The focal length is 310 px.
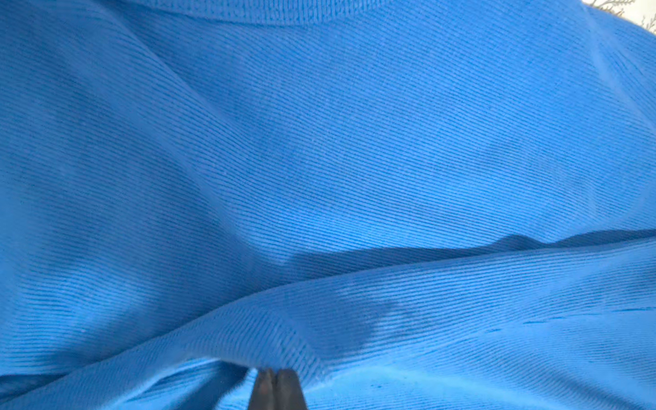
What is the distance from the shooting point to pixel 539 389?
0.637 ft

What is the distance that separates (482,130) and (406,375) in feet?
0.40

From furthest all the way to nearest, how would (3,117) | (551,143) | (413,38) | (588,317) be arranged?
(588,317)
(551,143)
(413,38)
(3,117)

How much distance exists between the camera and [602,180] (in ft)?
0.60

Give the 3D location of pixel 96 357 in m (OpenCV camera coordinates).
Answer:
(-0.095, 0.059, 0.111)

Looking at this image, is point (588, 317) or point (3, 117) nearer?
point (3, 117)

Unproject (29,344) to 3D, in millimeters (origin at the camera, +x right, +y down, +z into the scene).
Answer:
(-114, 50, 100)

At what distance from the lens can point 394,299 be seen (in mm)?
134

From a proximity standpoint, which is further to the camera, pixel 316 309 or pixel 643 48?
pixel 643 48

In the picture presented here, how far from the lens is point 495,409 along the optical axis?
19.7 cm

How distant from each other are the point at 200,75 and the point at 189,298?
0.08 metres

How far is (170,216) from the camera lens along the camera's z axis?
0.11m

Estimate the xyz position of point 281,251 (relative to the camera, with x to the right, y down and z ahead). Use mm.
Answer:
(-21, 19, 129)

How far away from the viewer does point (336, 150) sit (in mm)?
132

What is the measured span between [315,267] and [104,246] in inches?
3.34

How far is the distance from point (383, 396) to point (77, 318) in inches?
6.05

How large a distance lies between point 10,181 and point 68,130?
0.085ft

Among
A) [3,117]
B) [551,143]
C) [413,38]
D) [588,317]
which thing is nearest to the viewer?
[3,117]

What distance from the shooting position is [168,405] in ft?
0.40

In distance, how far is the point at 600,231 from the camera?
0.625ft

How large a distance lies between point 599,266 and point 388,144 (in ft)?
0.45

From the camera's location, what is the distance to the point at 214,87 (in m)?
0.11

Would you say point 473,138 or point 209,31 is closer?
point 209,31
